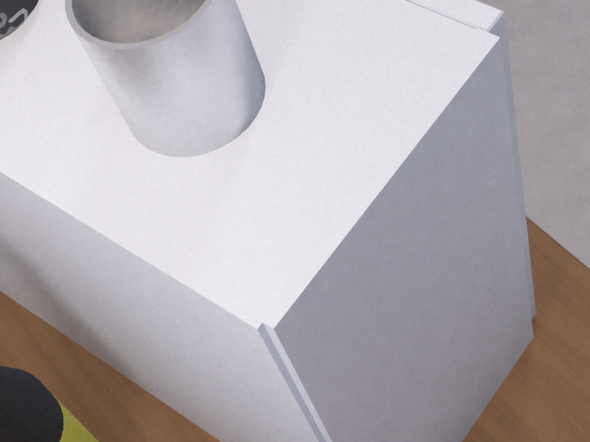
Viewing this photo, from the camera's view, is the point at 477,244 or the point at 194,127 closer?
the point at 194,127

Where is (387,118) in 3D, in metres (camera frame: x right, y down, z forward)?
(0.040, -0.044, 0.513)

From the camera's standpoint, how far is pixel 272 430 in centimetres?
62.9

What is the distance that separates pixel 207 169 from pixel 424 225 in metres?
0.105

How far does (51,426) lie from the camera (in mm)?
666

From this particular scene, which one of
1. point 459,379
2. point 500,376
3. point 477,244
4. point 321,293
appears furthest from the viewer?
point 500,376

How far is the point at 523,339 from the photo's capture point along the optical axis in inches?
29.76

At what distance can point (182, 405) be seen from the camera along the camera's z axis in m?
0.762

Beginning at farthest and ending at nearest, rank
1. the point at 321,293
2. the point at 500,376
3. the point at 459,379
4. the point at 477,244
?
the point at 500,376
the point at 459,379
the point at 477,244
the point at 321,293

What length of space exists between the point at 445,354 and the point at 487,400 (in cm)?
11.8

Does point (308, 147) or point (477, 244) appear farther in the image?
point (477, 244)

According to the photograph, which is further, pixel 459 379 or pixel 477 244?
pixel 459 379

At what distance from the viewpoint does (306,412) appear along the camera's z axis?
1.795 feet

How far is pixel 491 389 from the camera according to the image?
29.44 inches

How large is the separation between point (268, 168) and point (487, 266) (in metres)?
0.179

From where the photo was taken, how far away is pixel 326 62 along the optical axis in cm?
53.7

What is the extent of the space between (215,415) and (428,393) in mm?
134

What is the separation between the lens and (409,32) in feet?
1.756

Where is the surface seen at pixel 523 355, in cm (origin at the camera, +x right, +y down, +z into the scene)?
(14.8, 8.7, 76.7)

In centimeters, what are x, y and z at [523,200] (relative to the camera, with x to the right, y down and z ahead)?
(12.7, -1.1, 66.1)

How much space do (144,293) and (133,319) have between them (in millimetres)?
77

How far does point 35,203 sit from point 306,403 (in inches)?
6.15

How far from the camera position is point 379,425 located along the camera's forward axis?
0.614 meters
